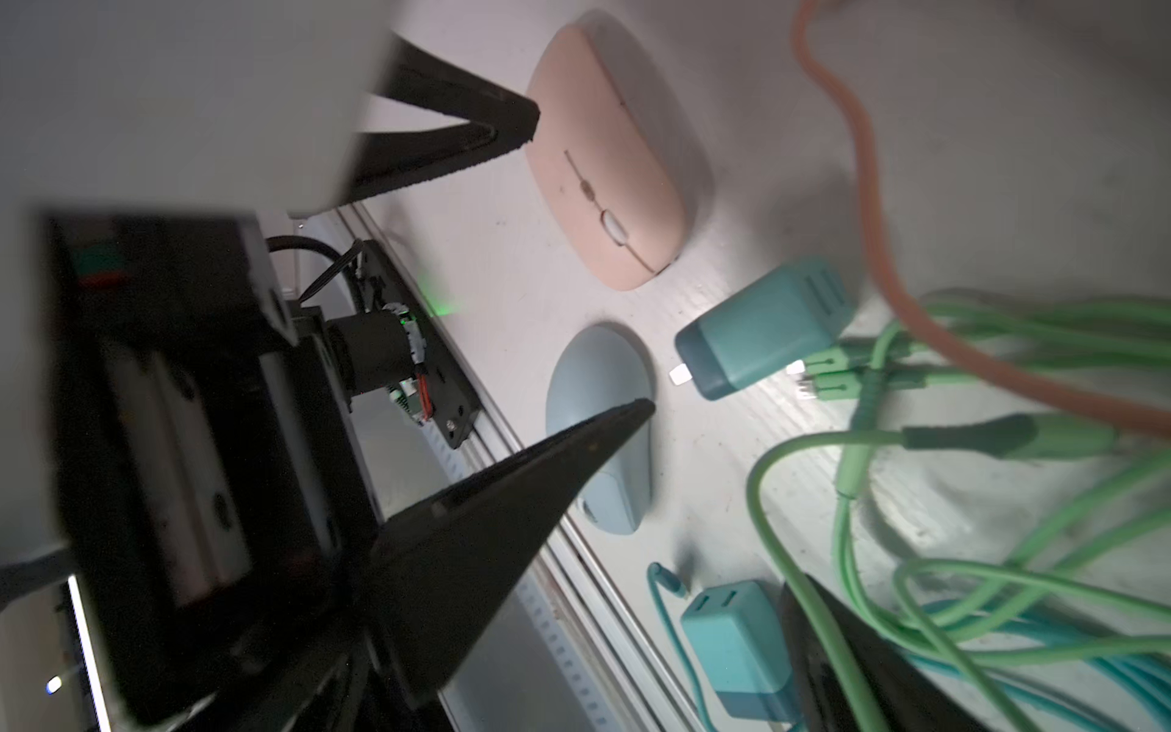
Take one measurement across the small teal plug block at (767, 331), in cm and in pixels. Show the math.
True span ≈ 2.3 cm
Edge pixels: (744, 289), (786, 365)
Span in the image = √((786 − 744)² + (365 − 289)²) = 87 px
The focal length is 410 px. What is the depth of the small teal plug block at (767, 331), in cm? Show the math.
Distance from the camera = focal length × true span ÷ span in the image = 410 × 2.3 ÷ 87 = 10.8 cm
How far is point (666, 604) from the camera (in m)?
0.24
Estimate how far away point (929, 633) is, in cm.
12.6
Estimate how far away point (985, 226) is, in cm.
10.9
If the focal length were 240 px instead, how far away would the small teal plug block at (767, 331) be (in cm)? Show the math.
Distance from the camera = focal length × true span ÷ span in the image = 240 × 2.3 ÷ 87 = 6.3 cm
